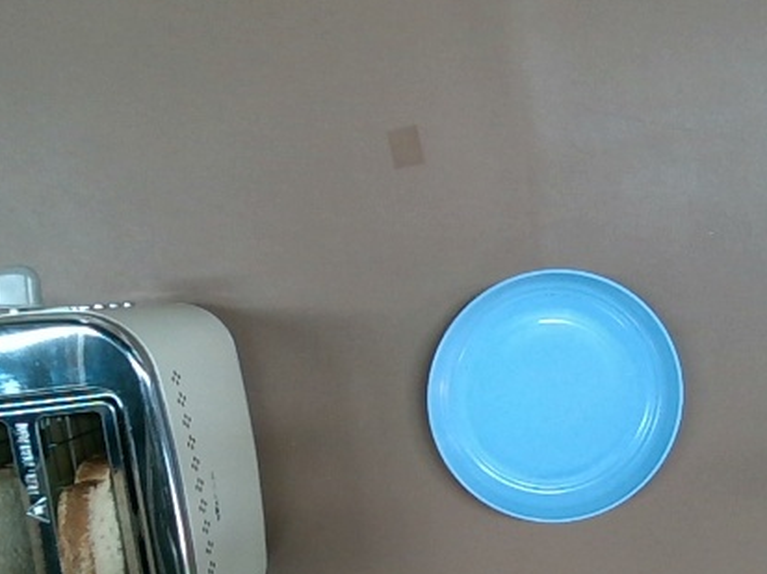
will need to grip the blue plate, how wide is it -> about 20.0 centimeters
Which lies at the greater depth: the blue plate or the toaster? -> the blue plate
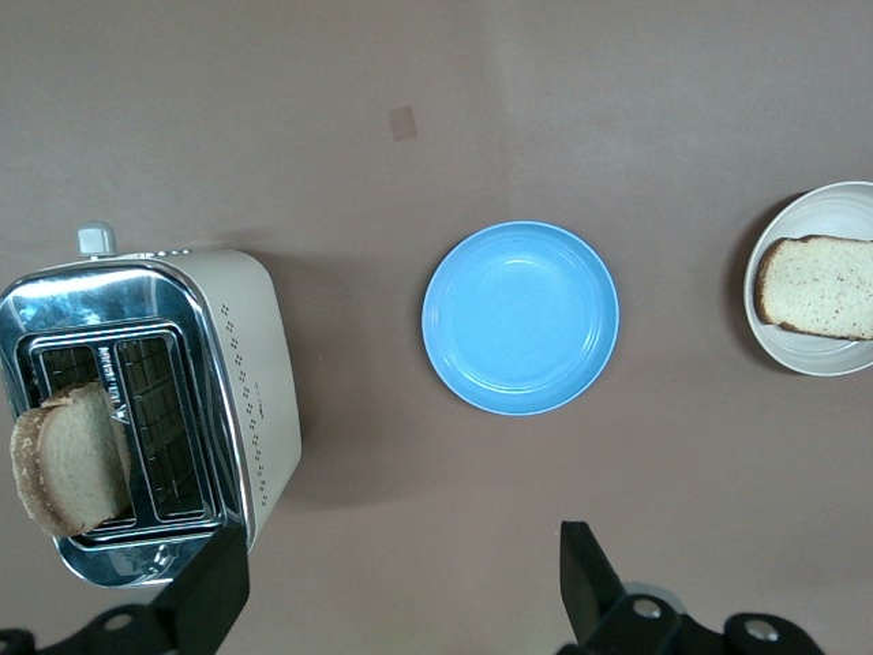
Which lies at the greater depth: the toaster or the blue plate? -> the blue plate
